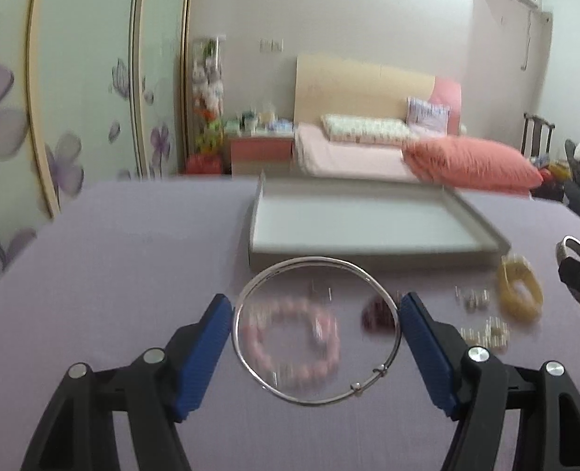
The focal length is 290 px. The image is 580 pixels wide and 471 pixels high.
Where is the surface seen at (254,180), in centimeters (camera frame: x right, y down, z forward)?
(-6.4, -9.8, 50.6)

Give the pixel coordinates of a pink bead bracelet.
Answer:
[293,340]

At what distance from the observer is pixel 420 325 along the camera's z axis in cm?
8.6

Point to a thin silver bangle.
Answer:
(253, 296)

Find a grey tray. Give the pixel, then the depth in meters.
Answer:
(365, 228), 0.379 meters

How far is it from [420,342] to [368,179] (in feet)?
1.345

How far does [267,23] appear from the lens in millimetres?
1754

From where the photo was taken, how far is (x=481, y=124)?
2.215 m

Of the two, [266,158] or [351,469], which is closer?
[351,469]

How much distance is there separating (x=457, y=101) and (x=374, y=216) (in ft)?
7.903

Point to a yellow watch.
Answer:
(520, 291)

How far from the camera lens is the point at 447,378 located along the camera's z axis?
6.1cm

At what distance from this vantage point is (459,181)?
116.4 cm

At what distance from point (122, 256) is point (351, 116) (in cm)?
216.6

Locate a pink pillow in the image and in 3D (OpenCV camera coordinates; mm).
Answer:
(468, 165), at (831, -329, 1132)

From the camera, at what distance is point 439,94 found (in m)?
2.015

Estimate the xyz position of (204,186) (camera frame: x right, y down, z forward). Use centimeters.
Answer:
(-14.8, -8.3, 47.8)

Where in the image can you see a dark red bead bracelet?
[377,319]

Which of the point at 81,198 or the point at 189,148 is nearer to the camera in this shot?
the point at 81,198

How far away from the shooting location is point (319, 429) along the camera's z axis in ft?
0.530

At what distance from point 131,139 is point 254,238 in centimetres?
134.3

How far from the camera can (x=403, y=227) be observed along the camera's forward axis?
0.383 meters

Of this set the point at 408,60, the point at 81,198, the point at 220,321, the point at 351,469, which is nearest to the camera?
the point at 220,321
